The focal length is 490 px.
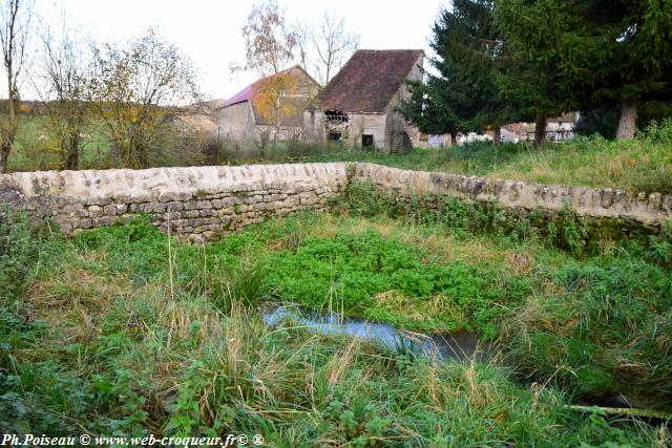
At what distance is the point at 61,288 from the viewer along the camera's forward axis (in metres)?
4.63

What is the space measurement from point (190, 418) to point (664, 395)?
348 centimetres

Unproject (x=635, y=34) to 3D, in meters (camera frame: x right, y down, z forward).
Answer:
(6.61, -4.19, 10.85)

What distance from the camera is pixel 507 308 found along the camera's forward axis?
5.44 metres

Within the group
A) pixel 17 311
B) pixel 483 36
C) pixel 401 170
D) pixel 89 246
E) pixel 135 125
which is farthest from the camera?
pixel 483 36

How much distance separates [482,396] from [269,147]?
17492 mm

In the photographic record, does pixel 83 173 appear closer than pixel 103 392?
No

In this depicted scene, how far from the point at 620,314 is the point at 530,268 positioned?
1658 mm

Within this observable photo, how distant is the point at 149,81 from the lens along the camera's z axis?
13.1 meters

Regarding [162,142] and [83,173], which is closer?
[83,173]

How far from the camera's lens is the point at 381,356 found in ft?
13.8

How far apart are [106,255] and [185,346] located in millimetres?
2957

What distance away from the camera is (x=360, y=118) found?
28.1m

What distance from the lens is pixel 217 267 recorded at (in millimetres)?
5766

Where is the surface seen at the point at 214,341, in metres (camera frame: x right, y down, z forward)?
(-0.88, 0.86, 3.58)

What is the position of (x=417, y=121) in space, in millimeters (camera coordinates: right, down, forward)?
(3662, -4630, 22141)

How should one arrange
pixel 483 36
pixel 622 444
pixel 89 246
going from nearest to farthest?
pixel 622 444
pixel 89 246
pixel 483 36

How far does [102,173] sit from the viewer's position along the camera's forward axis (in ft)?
22.8

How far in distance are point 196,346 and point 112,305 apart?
4.20 ft

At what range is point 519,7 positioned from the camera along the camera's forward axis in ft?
36.5

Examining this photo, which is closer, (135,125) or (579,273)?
(579,273)

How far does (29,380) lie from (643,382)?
4453 mm

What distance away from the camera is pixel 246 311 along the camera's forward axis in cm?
483
